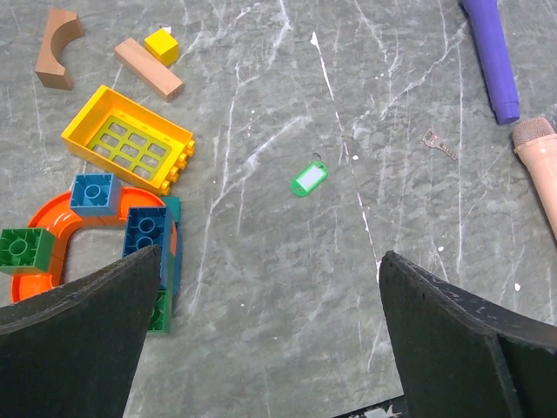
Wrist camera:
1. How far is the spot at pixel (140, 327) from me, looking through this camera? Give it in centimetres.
Approximately 12.9 centimetres
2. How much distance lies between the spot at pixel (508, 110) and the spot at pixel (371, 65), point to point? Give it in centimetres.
Approximately 19.0 centimetres
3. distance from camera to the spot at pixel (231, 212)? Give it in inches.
Approximately 15.0 inches
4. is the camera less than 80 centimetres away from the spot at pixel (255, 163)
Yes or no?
Yes
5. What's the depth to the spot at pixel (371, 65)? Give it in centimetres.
Approximately 48.1 centimetres
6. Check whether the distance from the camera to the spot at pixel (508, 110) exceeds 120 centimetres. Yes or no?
No
